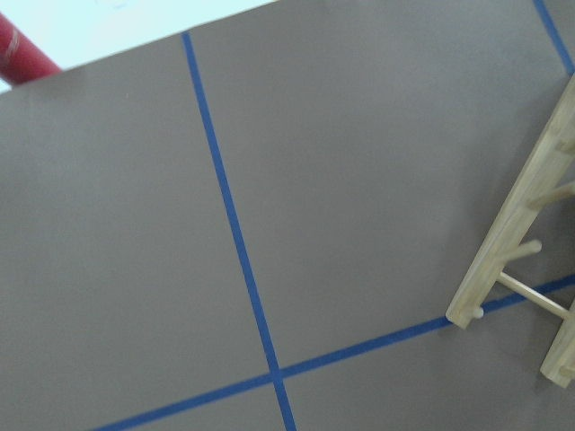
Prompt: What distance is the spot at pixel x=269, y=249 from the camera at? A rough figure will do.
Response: 44 cm

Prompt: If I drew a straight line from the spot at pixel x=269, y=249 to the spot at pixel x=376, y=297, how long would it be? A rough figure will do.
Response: 12 cm

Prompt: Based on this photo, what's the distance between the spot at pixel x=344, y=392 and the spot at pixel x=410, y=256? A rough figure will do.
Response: 15 cm

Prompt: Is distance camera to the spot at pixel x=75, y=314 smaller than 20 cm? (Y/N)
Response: N

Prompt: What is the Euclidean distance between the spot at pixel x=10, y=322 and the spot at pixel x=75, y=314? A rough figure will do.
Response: 7 cm

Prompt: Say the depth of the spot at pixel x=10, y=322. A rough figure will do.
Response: 44 cm

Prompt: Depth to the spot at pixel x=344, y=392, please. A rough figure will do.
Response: 42 cm

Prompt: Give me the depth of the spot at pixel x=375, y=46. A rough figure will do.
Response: 47 cm

